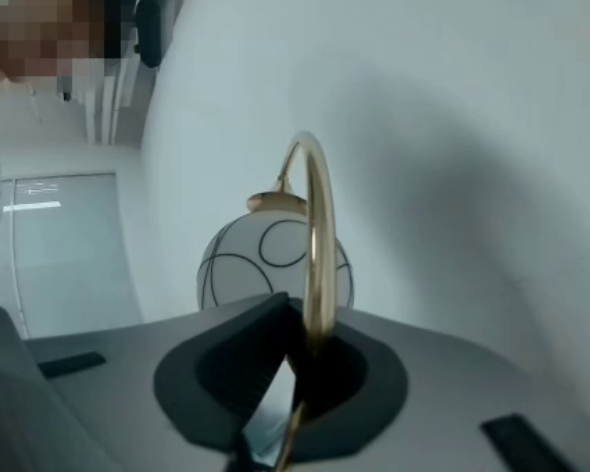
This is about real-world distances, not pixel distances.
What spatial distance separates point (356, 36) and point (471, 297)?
1.588 feet

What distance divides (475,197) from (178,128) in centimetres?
121.5

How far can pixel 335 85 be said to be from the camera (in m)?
0.327

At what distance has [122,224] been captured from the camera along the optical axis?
170.2 centimetres

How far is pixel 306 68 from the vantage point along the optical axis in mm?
356

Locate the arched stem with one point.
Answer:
(318, 245)

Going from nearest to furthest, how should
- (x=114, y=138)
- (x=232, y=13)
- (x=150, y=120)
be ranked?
1. (x=232, y=13)
2. (x=150, y=120)
3. (x=114, y=138)

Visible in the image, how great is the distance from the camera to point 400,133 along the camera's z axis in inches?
11.10

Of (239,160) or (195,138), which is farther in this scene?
(195,138)

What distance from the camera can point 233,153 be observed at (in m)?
0.591

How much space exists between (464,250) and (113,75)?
229.1 cm

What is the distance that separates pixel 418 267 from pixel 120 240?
2319mm

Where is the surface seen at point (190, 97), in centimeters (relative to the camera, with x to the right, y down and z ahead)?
(-48.5, -61.7, 76.3)

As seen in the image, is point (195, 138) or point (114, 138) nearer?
point (195, 138)

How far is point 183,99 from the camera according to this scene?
0.825 m

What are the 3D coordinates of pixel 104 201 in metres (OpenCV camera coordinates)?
(-1.902, -0.252, 1.645)

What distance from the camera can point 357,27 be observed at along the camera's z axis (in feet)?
0.850

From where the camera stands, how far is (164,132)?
1120 millimetres

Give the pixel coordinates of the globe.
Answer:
(275, 264)
